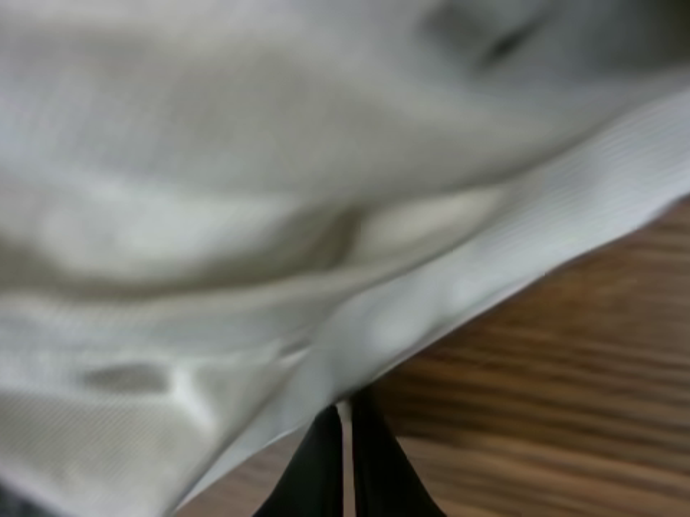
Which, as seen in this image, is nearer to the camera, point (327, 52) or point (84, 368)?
point (327, 52)

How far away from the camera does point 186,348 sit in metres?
0.094

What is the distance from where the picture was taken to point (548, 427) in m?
0.083

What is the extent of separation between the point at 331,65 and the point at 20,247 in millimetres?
80

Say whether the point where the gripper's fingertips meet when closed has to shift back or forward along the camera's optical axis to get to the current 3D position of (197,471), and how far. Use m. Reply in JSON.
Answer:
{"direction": "forward", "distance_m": 0.020}

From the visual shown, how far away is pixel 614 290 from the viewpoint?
67 millimetres

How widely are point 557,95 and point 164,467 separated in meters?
0.119

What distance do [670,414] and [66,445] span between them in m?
0.139

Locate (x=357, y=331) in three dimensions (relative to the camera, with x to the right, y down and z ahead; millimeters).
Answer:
(2, 13, 84)

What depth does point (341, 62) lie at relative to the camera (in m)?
0.064

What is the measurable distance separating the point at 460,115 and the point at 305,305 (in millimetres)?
41

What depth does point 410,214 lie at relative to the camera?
71 mm

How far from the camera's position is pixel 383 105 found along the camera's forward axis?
65 millimetres

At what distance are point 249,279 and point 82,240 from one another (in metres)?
0.038

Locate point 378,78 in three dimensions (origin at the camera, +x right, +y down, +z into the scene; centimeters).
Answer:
(0.5, -2.5, 6.3)

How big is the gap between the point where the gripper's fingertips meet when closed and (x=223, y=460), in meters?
0.037

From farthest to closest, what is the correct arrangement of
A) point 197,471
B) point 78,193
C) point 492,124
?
point 197,471 > point 78,193 > point 492,124

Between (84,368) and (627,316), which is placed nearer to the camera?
(627,316)

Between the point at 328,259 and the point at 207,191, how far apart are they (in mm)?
24

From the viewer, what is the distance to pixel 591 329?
0.233ft

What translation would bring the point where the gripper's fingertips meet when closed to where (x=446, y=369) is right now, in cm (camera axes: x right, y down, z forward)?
(1.6, -1.4, -1.0)

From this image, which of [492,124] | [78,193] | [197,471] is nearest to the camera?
[492,124]

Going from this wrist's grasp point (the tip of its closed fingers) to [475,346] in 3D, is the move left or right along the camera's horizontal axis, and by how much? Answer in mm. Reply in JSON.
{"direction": "right", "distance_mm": 20}

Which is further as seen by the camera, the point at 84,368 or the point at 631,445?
the point at 84,368

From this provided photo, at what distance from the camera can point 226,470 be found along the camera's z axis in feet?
0.369

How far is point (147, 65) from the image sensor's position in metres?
0.074

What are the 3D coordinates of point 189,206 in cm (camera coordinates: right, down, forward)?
(-2.7, -0.9, 8.2)
